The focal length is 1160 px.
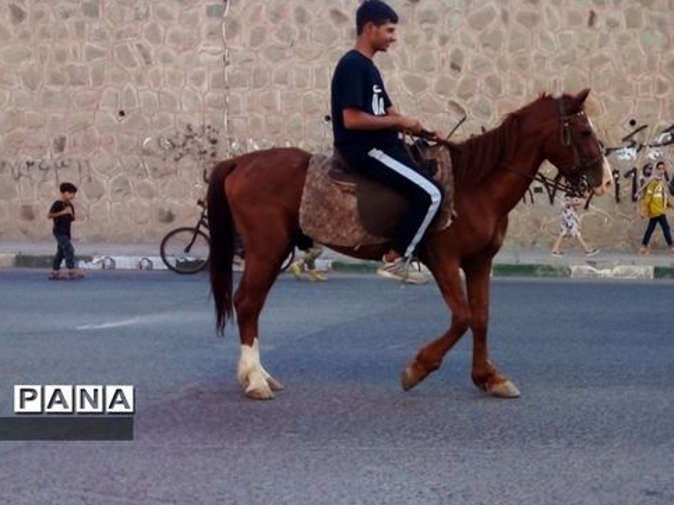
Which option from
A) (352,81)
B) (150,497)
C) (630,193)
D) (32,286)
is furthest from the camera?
(630,193)

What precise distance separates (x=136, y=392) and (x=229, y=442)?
1472 mm

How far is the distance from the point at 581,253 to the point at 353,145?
44.5 ft

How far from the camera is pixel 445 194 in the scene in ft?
22.8

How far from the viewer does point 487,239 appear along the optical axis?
23.2ft

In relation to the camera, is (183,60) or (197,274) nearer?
(197,274)

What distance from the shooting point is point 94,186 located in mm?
21272

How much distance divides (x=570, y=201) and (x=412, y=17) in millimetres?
4329

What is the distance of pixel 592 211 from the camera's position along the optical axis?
20.5 m

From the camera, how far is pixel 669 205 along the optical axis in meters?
19.7

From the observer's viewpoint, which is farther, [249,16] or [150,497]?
[249,16]

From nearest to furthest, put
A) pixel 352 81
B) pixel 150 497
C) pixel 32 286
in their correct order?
pixel 150 497 → pixel 352 81 → pixel 32 286

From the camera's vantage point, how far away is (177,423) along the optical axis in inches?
258

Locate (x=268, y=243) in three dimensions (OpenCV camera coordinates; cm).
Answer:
(-43, -6, 733)

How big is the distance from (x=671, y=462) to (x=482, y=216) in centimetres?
203

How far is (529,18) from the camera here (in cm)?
2049

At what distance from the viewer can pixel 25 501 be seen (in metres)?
5.12

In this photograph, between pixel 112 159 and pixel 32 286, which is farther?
pixel 112 159

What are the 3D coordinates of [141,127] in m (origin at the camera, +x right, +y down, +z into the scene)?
(-3.56, -2.28, 21.22)

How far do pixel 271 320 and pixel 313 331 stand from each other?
3.04 feet

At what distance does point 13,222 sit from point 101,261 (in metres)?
3.63

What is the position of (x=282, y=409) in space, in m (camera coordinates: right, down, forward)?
(-0.32, 0.93, 6.91)

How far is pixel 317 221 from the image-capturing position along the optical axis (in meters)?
7.15
